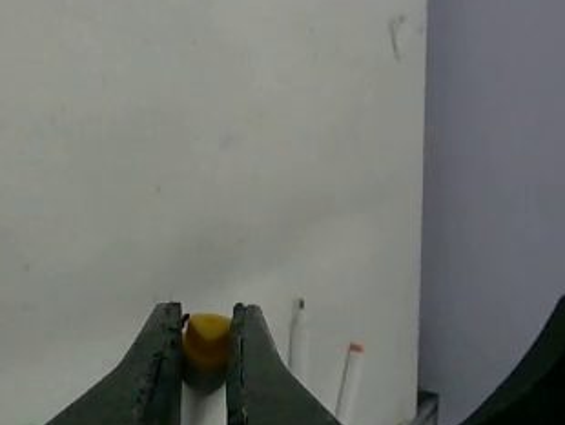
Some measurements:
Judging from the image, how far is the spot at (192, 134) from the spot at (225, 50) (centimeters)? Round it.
around 6 cm
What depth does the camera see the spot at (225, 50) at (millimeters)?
around 453 mm
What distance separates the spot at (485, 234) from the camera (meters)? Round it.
around 0.83 m
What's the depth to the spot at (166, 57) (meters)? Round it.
around 0.41 m
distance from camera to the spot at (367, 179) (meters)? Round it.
around 0.67 m
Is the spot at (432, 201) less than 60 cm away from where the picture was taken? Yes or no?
no
